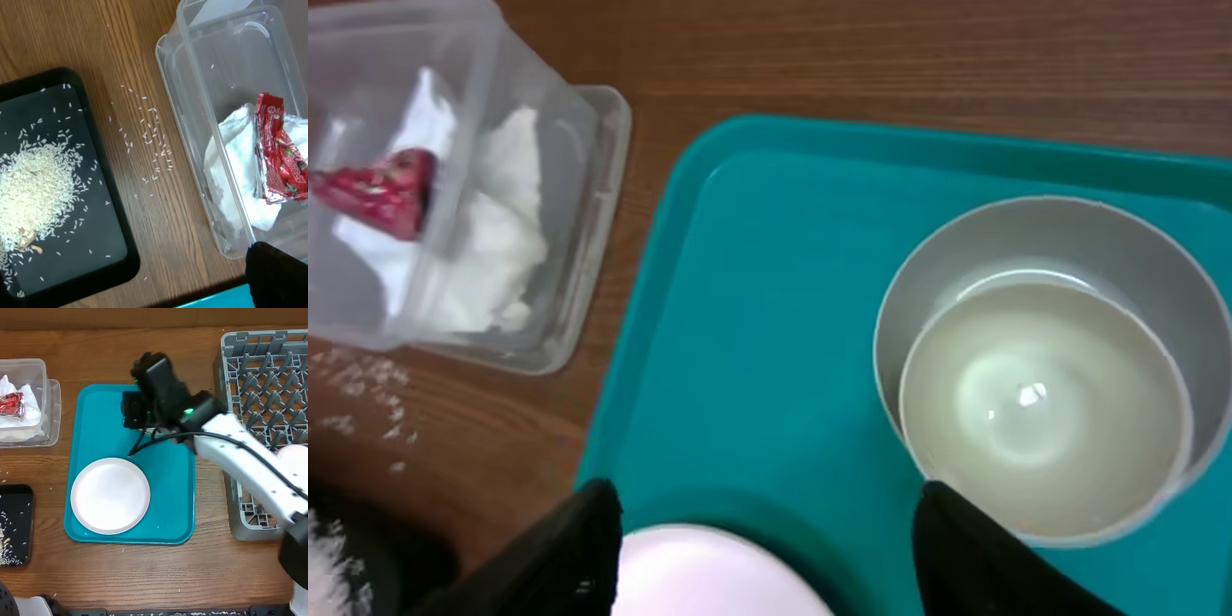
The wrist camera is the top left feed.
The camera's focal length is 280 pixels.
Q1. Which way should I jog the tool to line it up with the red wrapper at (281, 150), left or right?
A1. Right.

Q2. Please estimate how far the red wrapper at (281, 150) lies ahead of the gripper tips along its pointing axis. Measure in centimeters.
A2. 23.1 cm.

